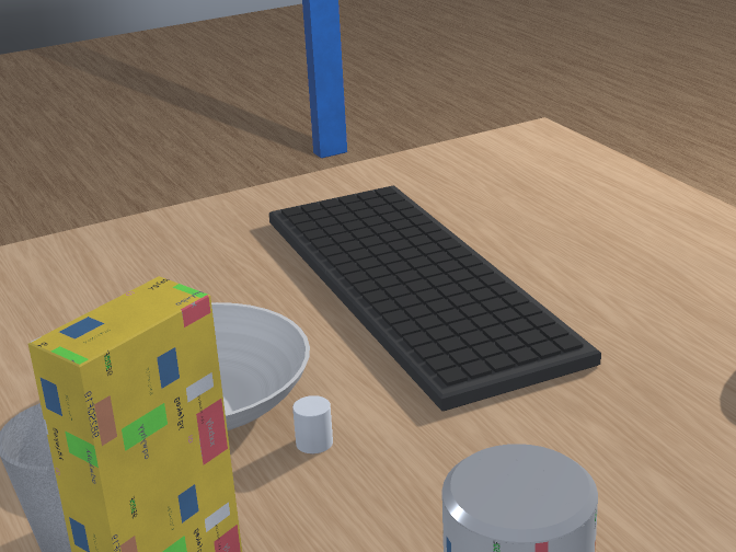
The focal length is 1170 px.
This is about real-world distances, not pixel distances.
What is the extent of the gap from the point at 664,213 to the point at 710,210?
1.70 inches

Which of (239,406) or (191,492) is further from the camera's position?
(239,406)

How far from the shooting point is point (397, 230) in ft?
3.412

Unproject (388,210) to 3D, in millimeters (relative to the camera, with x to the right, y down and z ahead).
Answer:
(19, -60, 1076)

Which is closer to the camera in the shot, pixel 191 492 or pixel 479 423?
pixel 191 492

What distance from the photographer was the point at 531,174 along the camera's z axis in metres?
1.181

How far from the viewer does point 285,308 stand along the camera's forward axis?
37.55 inches

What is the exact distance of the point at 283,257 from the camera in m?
1.037

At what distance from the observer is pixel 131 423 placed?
1.891 ft

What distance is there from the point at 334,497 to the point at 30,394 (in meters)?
0.262

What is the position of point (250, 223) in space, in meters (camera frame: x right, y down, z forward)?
(-0.111, -0.049, 1.105)

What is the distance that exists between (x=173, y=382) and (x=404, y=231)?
1.541 ft

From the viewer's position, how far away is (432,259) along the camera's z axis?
983 millimetres

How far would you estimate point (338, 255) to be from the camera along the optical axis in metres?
0.997

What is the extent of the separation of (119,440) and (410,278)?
41.8 centimetres

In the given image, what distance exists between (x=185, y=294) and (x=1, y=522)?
0.762 ft

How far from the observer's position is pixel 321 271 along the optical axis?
98.7 centimetres

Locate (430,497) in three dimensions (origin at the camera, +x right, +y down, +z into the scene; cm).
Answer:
(3.9, 13.8, 72.5)

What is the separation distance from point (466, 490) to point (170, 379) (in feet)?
0.519

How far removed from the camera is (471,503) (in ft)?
1.785
